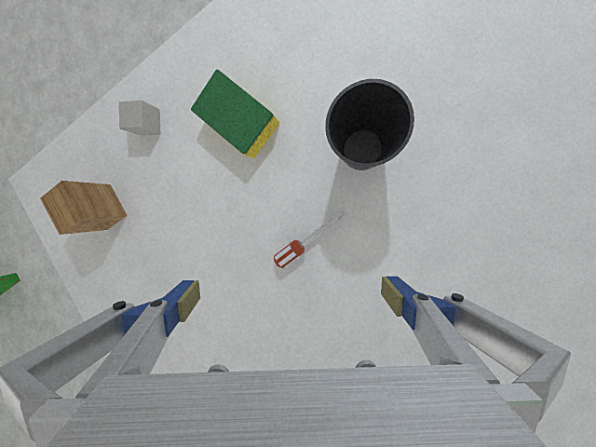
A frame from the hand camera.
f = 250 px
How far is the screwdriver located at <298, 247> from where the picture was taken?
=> Estimated at 31.4 centimeters.
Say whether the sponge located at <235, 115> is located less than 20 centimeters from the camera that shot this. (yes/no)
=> no
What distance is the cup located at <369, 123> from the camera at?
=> Roughly 28.3 centimeters.
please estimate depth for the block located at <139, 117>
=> Approximately 32.9 centimeters.
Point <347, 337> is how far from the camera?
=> I'd say 33.1 centimeters.
